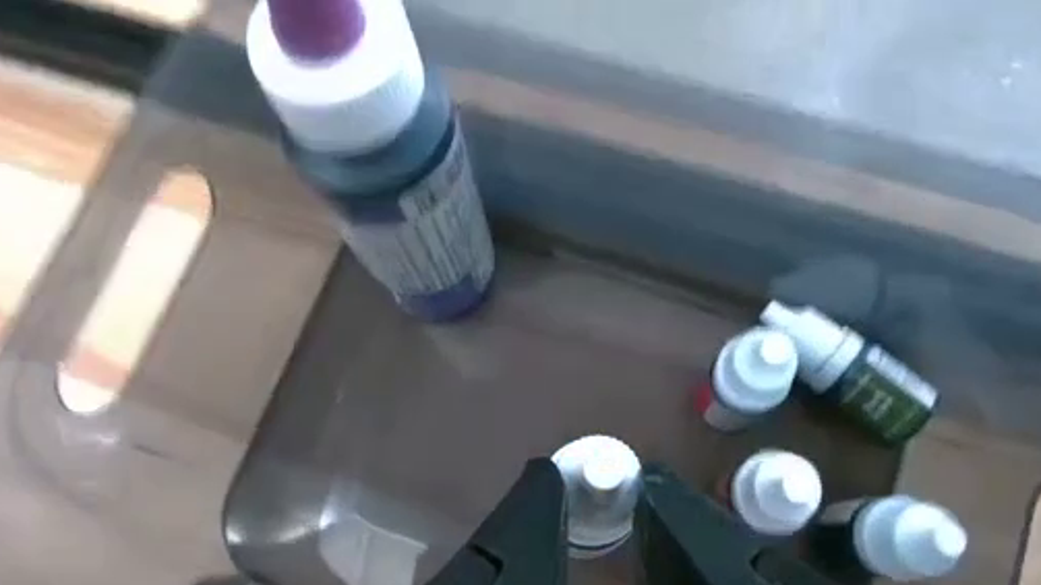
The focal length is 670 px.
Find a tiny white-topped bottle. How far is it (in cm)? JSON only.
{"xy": [772, 482], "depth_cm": 14.0}
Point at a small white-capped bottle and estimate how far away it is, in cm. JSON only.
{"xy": [599, 464], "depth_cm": 9.8}
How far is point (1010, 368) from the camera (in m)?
0.185
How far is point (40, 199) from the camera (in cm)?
22.1
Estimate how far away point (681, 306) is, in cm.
19.6
